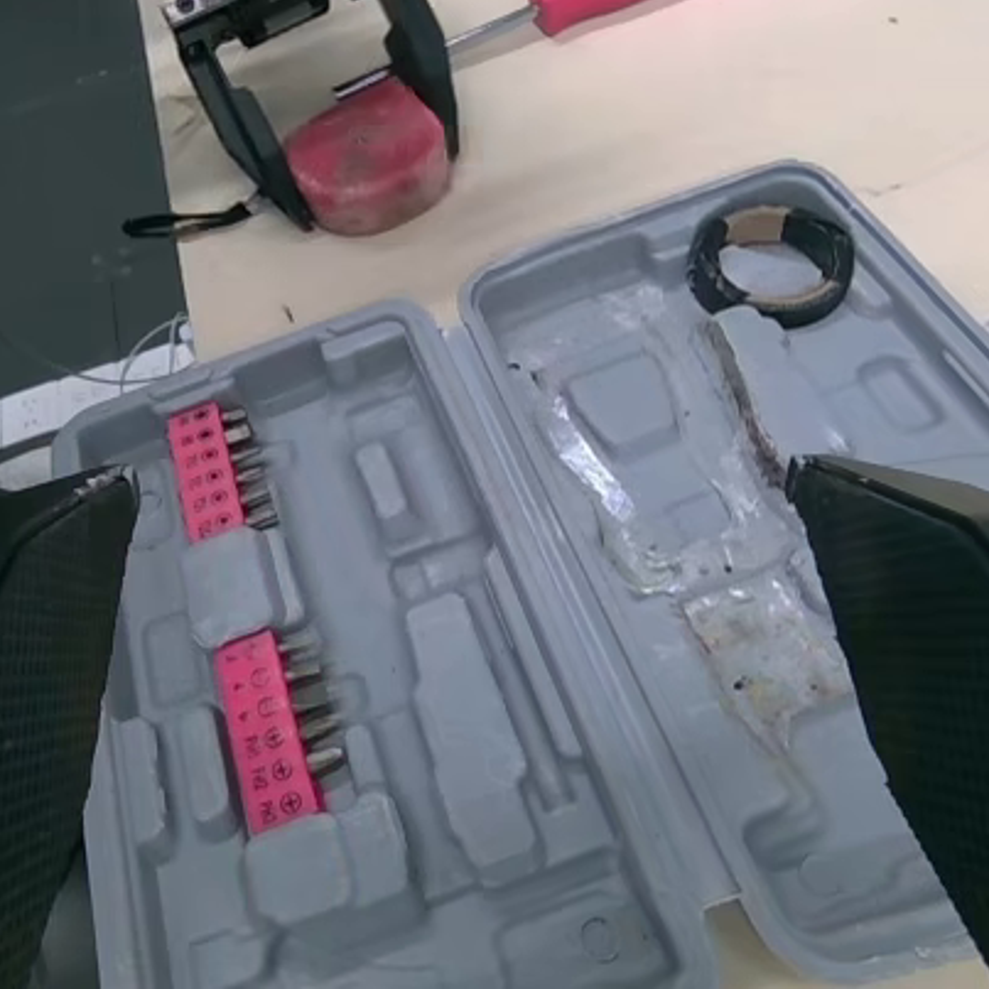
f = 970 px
Tell me the distance between the camera and the black tape roll near <803, 229>. Say it as you would aloud. Two hundred eighty-six millimetres.
Would you mind estimating how wide the black tape roll near <803, 229> is? Say it as you would aloud. Forty-four millimetres.
